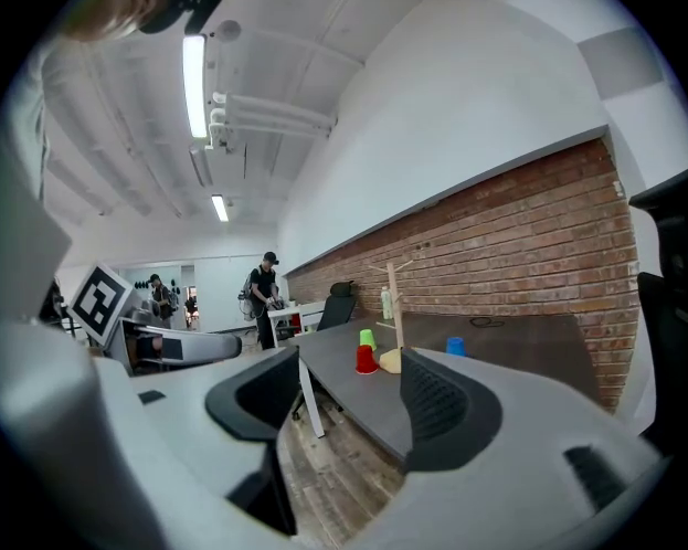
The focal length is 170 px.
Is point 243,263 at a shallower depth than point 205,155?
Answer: no
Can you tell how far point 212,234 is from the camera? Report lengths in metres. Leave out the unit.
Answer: 4.08
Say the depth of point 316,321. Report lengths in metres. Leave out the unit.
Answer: 1.85
